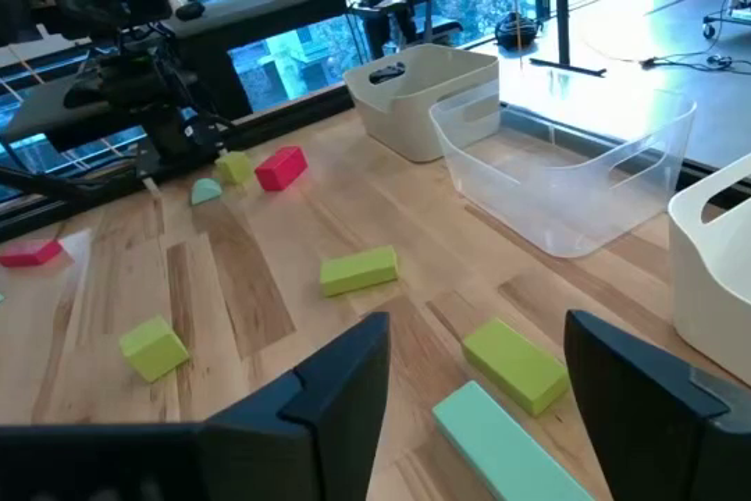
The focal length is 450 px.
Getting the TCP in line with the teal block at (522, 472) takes 2.7 centimetres right and 11.3 centimetres down.
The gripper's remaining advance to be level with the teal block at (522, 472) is 6.2 centimetres.
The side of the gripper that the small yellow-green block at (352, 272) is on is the left.
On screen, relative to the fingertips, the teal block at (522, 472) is lower.
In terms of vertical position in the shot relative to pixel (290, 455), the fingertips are further up.
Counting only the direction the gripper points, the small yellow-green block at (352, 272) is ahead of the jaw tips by 23.3 centimetres.
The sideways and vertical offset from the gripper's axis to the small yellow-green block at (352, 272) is 8.0 centimetres left and 8.6 centimetres down.
